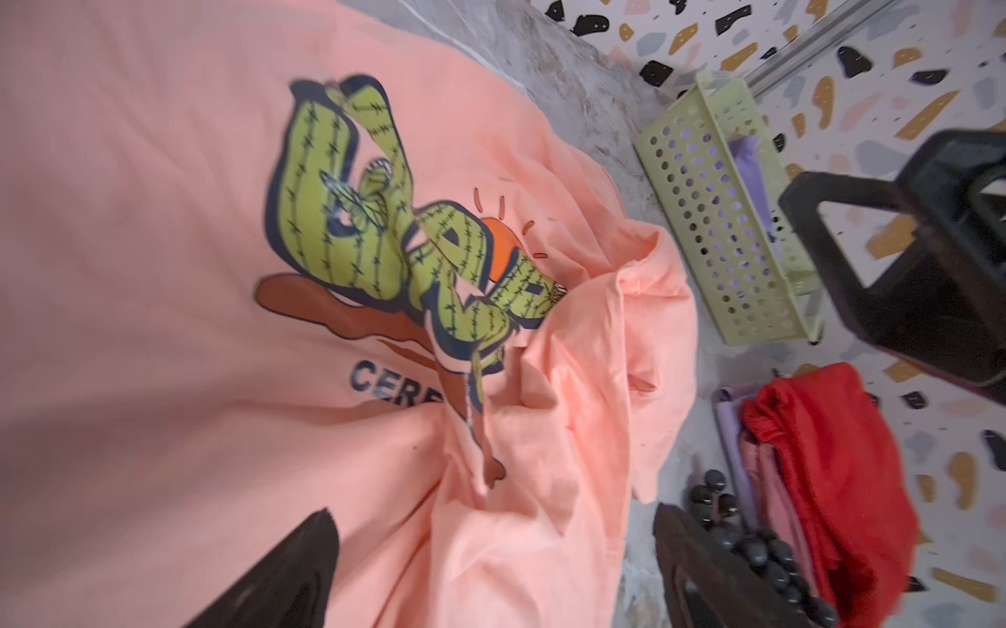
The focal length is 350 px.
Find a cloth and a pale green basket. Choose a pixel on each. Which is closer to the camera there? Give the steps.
Cloth: pixel (305, 223), depth ~ 16.1 cm
Pale green basket: pixel (756, 278), depth ~ 38.4 cm
Compare the depths: 16.1 < 38.4
Answer: cloth
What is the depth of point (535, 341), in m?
0.235
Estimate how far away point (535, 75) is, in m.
0.339
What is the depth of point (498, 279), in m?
0.240
